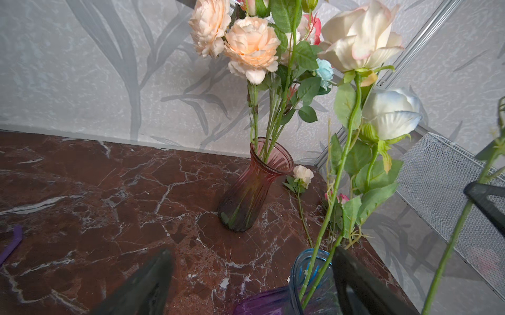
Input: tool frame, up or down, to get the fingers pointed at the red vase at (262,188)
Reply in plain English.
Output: You'd move down.
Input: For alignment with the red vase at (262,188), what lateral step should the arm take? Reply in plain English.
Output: Best guess: 0.024 meters right.
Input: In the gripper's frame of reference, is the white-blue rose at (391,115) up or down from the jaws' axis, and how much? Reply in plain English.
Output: Offset is 0.039 meters up.
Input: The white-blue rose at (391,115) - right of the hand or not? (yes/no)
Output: Yes
